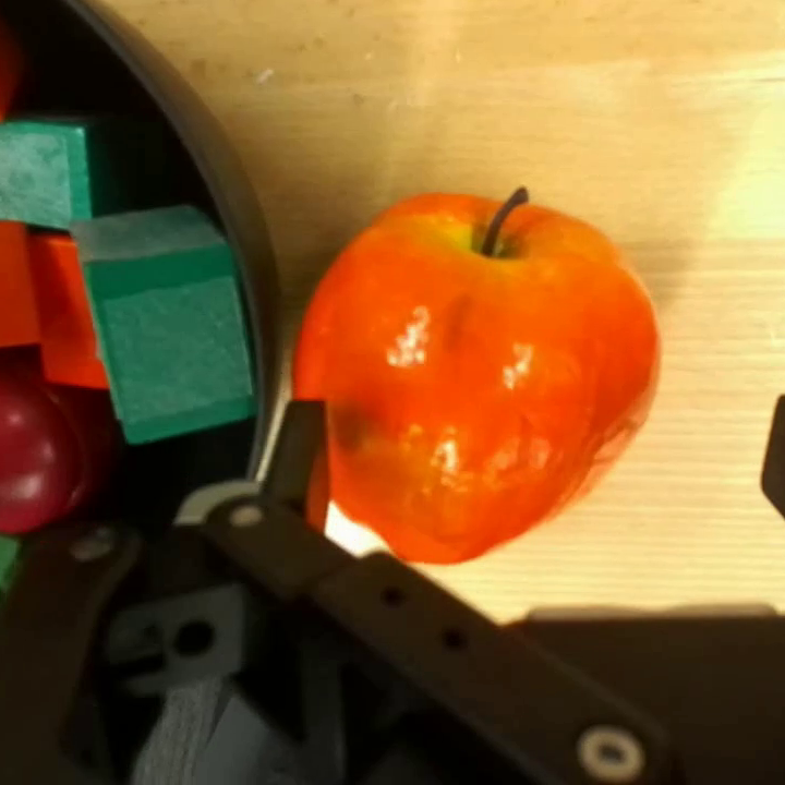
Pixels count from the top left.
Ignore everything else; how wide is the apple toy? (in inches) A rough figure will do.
Approximately 3 in.
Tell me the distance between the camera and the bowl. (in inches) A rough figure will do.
Approximately 7 in.
